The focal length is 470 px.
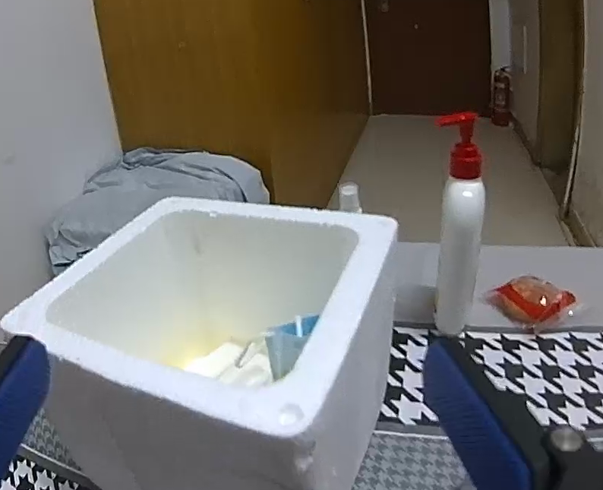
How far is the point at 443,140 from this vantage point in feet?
10.39

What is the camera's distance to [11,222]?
1160mm

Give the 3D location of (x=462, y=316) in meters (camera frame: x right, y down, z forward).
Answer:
(0.151, 0.067, 0.412)

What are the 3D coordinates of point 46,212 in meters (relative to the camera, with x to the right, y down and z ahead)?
(-0.792, -0.093, 1.299)

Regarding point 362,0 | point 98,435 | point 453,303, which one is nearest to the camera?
point 98,435

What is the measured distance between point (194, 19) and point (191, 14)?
0.02 meters

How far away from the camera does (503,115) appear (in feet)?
11.00

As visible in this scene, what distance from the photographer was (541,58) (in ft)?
7.66

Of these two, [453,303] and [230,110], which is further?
[230,110]

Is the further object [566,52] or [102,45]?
[566,52]

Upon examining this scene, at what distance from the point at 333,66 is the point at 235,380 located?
7.666 ft

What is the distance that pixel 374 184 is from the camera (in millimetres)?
2593

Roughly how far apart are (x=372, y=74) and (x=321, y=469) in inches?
152.23

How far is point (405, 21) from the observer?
3.40 meters

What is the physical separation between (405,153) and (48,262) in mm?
2365

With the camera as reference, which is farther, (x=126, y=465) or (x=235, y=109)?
(x=235, y=109)

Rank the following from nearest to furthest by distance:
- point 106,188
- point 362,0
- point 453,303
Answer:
1. point 453,303
2. point 106,188
3. point 362,0

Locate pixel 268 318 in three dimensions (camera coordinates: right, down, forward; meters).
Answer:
(-0.024, 0.055, 0.344)

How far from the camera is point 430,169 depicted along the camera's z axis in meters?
2.73

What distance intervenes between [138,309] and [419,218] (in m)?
2.04

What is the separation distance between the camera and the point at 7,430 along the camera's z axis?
7.9cm

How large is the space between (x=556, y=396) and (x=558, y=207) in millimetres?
2192

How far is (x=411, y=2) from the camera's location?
3.31 m
